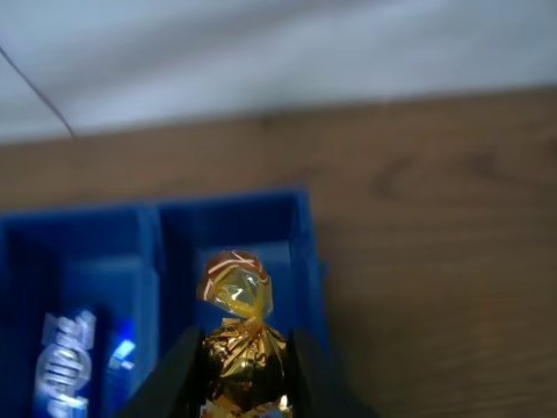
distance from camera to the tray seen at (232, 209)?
Approximately 24.4 centimeters.
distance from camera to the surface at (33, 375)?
Approximately 24.0 centimeters.
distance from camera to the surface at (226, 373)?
Approximately 7.7 centimeters.
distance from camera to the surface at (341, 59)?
Approximately 31.6 centimeters.
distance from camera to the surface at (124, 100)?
Approximately 32.0 centimeters.
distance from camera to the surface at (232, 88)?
Approximately 32.9 centimeters.
